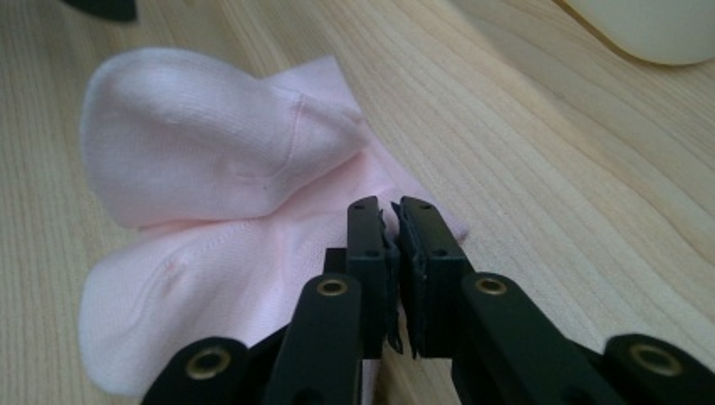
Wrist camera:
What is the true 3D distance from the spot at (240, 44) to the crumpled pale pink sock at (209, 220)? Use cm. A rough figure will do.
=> 10 centimeters
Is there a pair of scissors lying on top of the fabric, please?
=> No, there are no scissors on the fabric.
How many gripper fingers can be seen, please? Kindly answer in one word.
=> Two
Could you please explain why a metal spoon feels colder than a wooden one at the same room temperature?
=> Metal conducts heat away from your hand faster than wood does, so it feels colder.
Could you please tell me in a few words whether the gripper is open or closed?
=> Almost fully closed.
